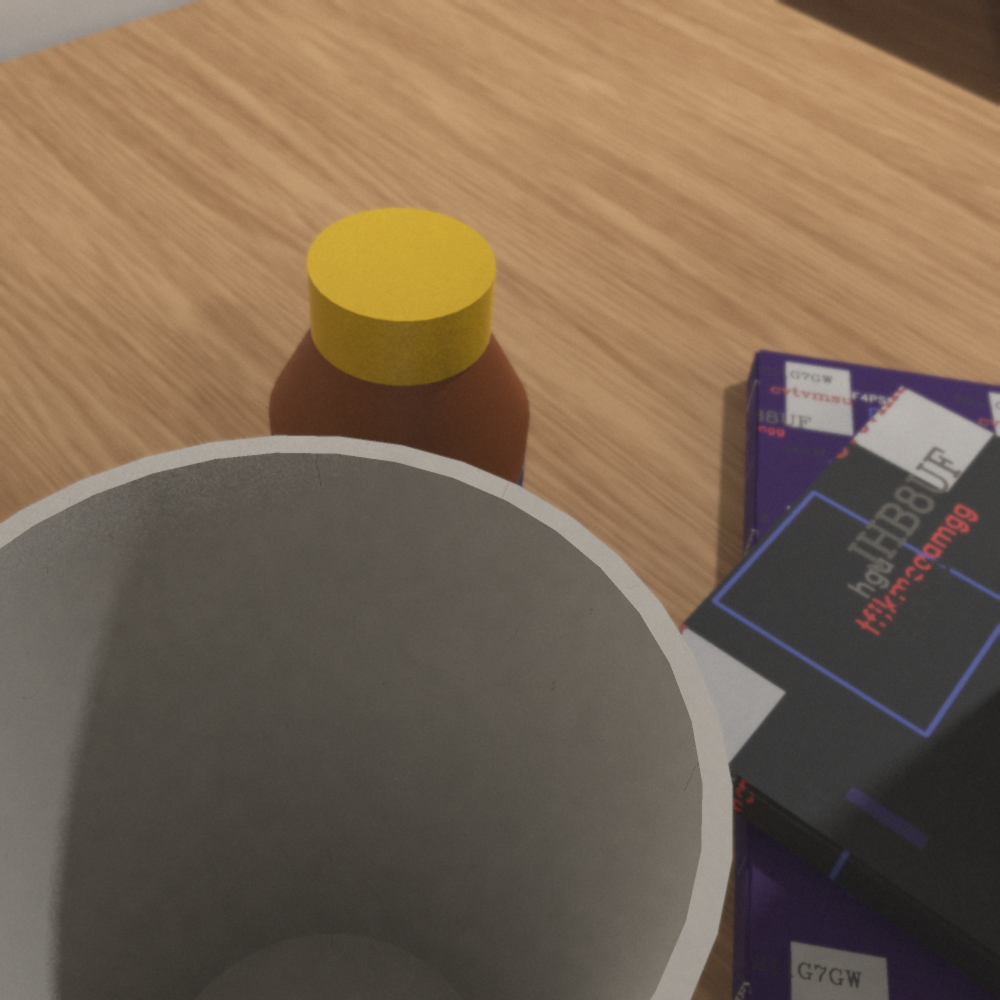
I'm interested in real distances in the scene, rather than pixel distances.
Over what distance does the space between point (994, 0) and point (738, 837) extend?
7.902ft

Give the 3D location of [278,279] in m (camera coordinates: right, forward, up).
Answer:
(-0.064, 0.353, 0.064)

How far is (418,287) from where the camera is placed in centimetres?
19.1

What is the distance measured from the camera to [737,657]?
0.808 ft

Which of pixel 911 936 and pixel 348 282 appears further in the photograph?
pixel 911 936

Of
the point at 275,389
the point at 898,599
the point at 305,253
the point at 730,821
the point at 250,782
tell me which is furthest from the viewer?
the point at 305,253

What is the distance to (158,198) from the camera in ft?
1.236

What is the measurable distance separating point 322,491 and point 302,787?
6.0 centimetres

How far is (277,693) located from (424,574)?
33mm

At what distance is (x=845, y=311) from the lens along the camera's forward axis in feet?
1.185

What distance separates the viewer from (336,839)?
20.1 centimetres

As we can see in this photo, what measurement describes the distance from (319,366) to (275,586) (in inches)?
1.96

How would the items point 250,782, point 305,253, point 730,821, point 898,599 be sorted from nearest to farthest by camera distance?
point 730,821
point 250,782
point 898,599
point 305,253

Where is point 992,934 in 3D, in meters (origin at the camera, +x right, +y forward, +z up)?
(0.084, 0.210, -0.074)

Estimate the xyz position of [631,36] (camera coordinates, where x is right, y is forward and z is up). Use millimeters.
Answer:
(50, 470, 178)

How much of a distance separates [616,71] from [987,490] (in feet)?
0.783

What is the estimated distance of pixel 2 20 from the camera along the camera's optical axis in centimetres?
44.0

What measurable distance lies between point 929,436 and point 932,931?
125mm

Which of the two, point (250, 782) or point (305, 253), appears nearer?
point (250, 782)

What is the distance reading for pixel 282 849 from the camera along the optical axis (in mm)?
201

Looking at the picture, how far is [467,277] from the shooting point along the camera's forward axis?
0.635 feet

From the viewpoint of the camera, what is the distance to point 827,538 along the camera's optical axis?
0.886 feet
